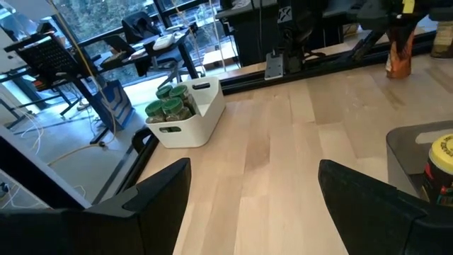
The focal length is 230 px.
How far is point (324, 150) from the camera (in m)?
0.401
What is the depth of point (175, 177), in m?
0.084
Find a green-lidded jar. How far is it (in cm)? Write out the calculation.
Location: (180, 91)
Edge pixels: (173, 87), (196, 105)
Apparent size = √((196 − 173)² + (105 − 87)²) = 29 px
Physical size ≈ 6.7 cm
Distance from the camera = focal length × physical size ÷ apparent size = 230 × 6.7 ÷ 29 = 53.1 cm
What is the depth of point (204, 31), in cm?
327.3
